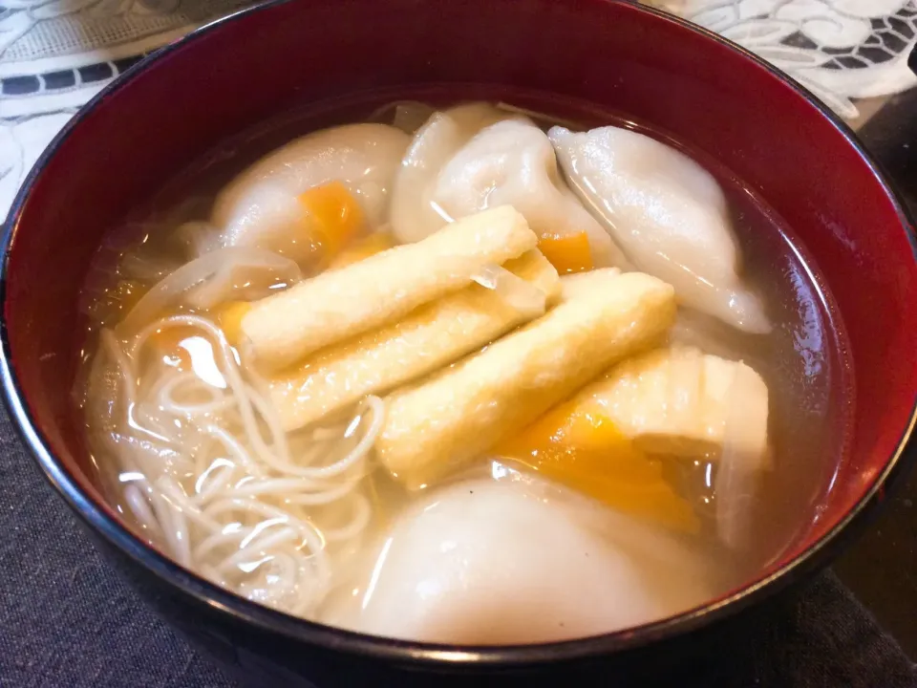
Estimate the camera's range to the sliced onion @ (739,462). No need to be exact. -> 0.17 m
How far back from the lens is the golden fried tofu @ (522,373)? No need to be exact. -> 0.16 m
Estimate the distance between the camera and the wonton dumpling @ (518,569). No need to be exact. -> 0.15 m
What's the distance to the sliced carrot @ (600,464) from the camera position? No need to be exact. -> 0.16 m
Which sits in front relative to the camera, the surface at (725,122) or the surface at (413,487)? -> The surface at (413,487)
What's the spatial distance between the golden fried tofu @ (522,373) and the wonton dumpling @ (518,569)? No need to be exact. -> 0.03 m
